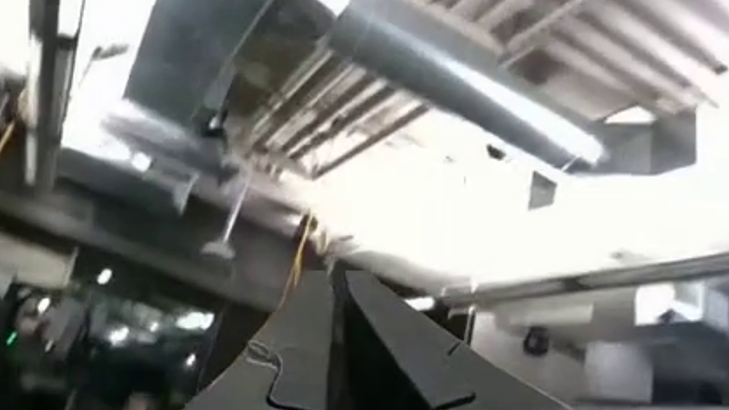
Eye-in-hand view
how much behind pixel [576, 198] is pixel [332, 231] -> about 1.30 m
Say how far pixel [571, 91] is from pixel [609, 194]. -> about 0.69 m
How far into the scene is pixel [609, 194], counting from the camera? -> about 3.18 m
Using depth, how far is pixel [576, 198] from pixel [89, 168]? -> about 3.39 m
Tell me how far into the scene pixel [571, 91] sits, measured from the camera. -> about 2.80 m
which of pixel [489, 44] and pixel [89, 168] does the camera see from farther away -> pixel [89, 168]
